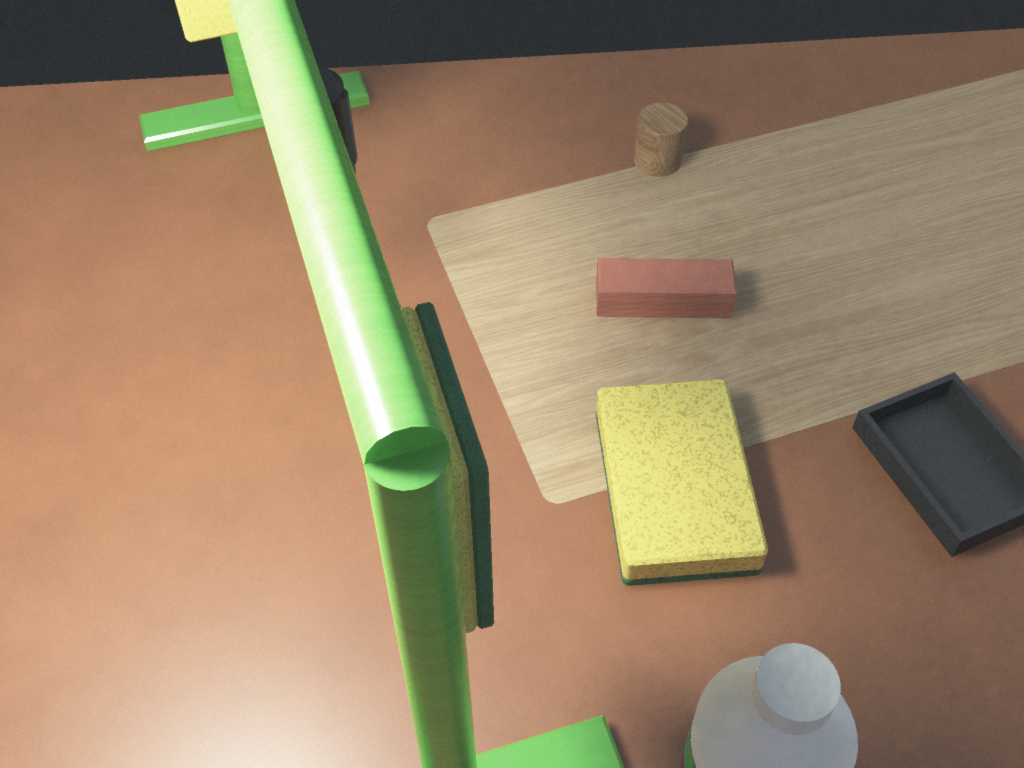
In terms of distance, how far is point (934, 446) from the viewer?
67.6 cm

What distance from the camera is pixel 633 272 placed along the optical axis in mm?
728

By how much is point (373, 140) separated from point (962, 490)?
0.456 metres

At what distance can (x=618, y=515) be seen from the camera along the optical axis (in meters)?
0.626

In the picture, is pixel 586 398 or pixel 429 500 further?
pixel 586 398

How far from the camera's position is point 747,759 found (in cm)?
44.6

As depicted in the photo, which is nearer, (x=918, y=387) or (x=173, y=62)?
(x=918, y=387)

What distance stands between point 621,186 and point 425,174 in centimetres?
13.5

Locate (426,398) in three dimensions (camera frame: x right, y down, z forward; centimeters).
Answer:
(-2.4, 0.4, 32.8)

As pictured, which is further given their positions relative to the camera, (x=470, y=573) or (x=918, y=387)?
(x=918, y=387)

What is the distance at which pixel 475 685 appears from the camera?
594 mm

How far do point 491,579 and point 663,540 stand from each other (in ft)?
0.741

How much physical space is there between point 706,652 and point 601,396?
0.505ft

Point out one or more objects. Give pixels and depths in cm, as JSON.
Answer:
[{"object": "bottle", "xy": [773, 715], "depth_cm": 42.6}, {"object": "sponge", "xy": [678, 483], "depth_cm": 63.6}]

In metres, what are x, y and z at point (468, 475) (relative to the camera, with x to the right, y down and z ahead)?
(-0.013, 0.027, 0.353)

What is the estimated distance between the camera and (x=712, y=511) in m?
0.625

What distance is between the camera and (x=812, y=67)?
88.7cm

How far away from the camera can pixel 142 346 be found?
728 millimetres
